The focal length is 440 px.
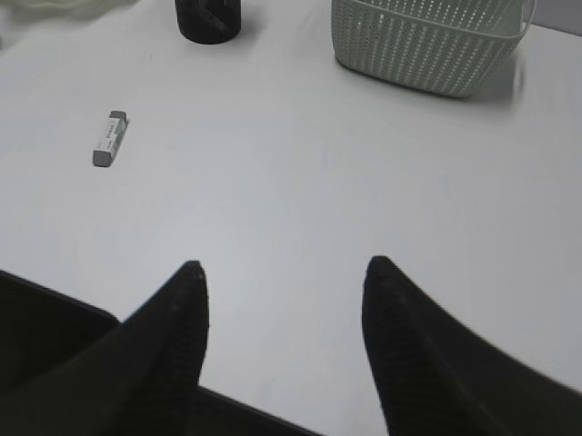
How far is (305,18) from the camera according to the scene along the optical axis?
56.2 centimetres

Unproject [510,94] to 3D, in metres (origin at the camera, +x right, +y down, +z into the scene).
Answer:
(0.243, -0.119, 0.501)

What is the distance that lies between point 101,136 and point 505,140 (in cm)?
39.6

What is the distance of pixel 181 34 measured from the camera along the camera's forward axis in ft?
1.720

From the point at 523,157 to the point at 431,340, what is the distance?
424 millimetres

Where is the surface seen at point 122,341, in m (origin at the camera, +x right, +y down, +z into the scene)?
(-0.030, 0.025, 0.079)

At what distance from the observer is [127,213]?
1.242 ft

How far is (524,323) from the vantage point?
34.3 cm

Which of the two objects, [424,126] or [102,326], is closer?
[102,326]

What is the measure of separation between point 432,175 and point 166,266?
0.254 meters

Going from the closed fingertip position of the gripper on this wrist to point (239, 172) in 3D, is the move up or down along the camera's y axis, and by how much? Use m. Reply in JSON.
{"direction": "up", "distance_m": 0.053}

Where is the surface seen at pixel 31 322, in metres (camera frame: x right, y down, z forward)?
(-0.186, 0.087, 0.321)

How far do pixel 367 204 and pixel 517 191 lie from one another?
145 mm

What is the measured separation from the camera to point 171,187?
0.396 m

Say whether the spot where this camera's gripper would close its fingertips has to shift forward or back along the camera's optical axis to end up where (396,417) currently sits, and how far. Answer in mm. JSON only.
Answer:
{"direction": "back", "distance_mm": 25}

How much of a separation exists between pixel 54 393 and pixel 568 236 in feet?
1.407

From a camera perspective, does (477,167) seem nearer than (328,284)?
No

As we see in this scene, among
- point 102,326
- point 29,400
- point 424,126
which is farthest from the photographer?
point 424,126

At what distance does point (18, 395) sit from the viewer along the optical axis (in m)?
0.064

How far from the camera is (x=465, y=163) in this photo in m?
0.436

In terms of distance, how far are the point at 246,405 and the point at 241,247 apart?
0.119 m

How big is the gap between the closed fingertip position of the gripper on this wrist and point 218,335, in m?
0.220

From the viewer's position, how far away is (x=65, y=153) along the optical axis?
412 mm

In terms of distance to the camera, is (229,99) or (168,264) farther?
(229,99)

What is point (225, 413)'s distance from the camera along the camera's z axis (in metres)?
0.296

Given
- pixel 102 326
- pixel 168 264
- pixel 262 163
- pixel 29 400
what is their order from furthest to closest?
pixel 262 163 → pixel 168 264 → pixel 102 326 → pixel 29 400

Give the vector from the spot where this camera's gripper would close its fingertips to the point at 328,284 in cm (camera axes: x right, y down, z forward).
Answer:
(3.0, 4.0, 23.0)
